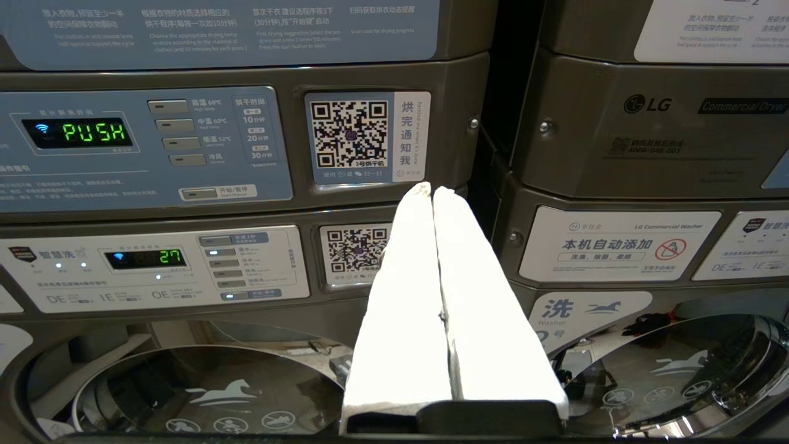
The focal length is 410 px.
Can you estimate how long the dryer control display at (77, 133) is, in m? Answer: 0.075 m
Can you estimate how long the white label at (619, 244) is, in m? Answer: 0.195 m
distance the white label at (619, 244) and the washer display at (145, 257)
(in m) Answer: 0.491 m
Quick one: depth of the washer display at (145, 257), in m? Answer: 0.396 m
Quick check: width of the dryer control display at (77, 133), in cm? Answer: 2.4 cm
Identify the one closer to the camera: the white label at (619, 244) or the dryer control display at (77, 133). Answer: the dryer control display
